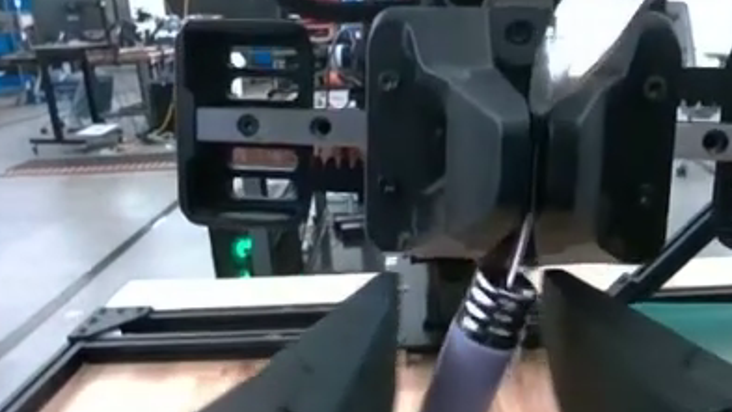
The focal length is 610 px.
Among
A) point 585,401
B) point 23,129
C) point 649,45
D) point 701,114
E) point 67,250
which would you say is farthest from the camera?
point 23,129

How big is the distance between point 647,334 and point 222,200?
0.133m

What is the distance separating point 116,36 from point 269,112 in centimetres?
562.9

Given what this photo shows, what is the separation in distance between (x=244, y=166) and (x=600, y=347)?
126 millimetres

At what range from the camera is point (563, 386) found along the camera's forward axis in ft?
0.300

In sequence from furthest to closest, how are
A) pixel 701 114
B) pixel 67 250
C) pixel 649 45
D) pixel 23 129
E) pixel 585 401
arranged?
pixel 23 129 > pixel 67 250 > pixel 701 114 > pixel 649 45 > pixel 585 401

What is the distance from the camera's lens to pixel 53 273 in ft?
10.145

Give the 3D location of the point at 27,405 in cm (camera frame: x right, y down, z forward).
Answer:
(-28.1, 16.6, 53.1)

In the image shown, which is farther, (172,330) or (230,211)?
(172,330)

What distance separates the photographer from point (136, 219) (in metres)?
3.815

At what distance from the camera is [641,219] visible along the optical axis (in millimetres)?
133

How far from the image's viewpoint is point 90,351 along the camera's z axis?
1.993 ft

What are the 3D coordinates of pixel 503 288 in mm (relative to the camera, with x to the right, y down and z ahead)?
(26, 15, 110)

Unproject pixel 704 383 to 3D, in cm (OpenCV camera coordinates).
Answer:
(3.7, 1.9, 6.2)

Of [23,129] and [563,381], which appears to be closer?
[563,381]

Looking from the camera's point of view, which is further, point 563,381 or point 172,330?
point 172,330

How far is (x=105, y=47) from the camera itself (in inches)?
203.20

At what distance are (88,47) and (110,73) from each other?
0.448 meters

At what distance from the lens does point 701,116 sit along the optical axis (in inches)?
5.91

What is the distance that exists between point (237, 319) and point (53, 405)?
0.571 ft

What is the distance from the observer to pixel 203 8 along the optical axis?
504.5 centimetres

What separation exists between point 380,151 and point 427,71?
2.3 cm

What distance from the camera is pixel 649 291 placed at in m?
0.525
